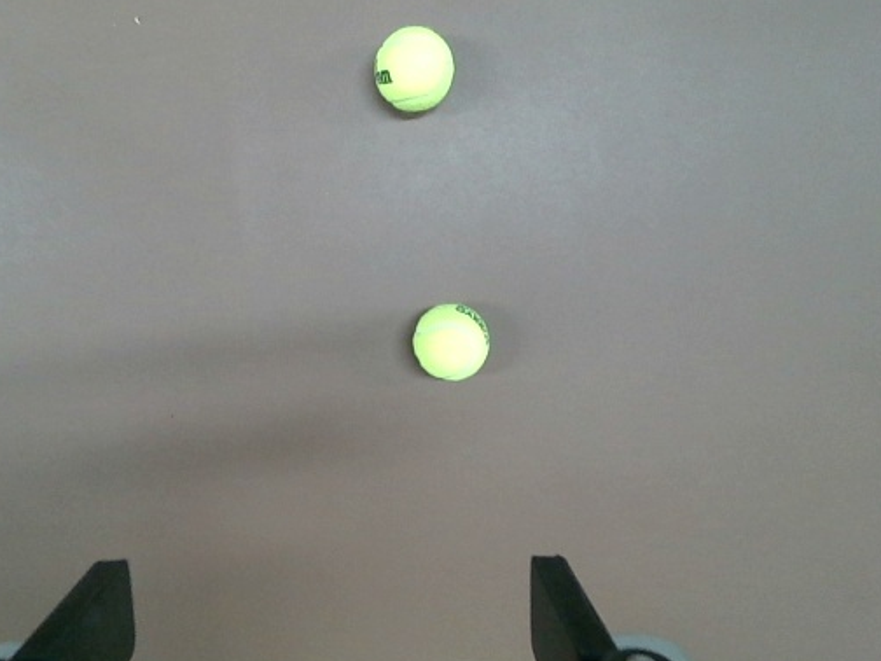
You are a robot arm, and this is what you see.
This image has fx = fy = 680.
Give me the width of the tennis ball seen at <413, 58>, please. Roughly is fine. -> 0.07 m
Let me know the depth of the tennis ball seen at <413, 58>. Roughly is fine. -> 0.55 m
